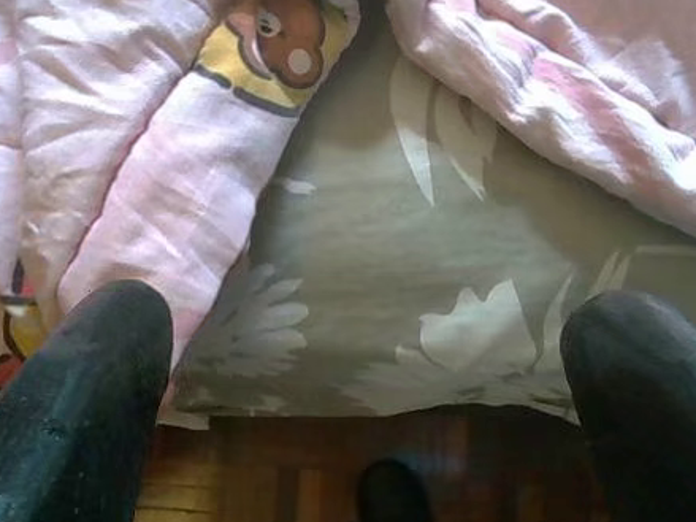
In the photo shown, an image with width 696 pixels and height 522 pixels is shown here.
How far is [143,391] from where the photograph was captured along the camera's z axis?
0.085m

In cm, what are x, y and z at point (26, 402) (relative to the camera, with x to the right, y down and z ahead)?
(-3.4, 1.5, 6.4)

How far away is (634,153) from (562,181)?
0.031 meters

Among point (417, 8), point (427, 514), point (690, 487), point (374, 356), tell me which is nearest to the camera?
point (690, 487)

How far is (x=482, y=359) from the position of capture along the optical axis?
0.921 feet

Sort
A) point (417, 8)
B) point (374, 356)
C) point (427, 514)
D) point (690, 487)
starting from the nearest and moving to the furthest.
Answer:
point (690, 487) < point (417, 8) < point (374, 356) < point (427, 514)

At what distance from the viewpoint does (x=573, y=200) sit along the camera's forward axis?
262 mm

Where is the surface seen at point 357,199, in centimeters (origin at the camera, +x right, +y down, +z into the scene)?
(0.3, -2.5, 26.0)

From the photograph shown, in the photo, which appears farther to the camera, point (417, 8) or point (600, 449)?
point (417, 8)

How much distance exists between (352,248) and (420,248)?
28mm

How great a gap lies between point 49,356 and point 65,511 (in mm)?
20

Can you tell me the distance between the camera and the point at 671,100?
25.2cm

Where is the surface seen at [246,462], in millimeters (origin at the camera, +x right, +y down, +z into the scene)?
(-111, 218, 672)

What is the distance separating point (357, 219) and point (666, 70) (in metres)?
0.133

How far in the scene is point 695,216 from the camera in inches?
9.35

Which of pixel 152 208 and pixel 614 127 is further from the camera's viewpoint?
pixel 614 127

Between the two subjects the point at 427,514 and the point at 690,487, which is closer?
the point at 690,487

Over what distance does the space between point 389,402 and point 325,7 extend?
207 mm

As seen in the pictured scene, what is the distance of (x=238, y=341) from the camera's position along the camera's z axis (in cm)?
27.9

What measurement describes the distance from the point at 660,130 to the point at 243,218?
0.158m

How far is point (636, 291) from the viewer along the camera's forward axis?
10.54 inches

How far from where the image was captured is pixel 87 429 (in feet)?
0.213

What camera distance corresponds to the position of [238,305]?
271 millimetres
